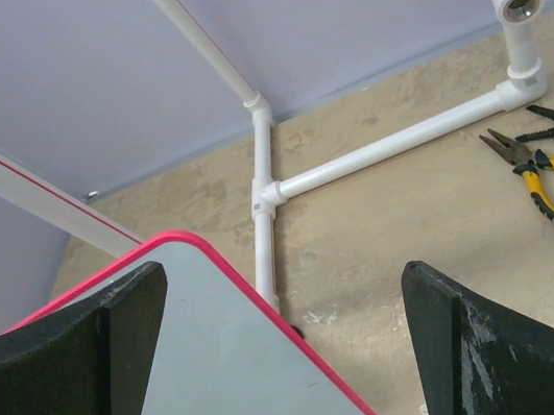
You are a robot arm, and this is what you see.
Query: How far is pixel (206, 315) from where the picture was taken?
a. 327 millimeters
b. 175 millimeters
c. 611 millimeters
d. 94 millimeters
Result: a
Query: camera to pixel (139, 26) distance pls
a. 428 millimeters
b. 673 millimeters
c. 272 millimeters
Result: b
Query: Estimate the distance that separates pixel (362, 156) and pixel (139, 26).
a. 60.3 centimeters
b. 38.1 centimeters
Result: b
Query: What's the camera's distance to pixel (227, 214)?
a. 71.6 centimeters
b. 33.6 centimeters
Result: a
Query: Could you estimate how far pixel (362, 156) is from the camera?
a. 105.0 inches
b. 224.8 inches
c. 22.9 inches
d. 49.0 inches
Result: c
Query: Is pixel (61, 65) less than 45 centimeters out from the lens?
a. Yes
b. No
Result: b
